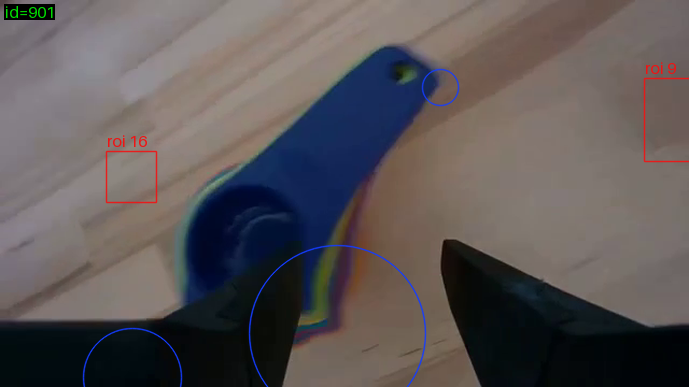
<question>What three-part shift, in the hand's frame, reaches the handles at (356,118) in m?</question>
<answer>left: 0.007 / up: 0.038 / forward: 0.039</answer>
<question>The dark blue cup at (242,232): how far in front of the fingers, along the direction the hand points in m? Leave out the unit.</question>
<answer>0.034</answer>
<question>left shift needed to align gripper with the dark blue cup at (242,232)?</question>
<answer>yep</answer>
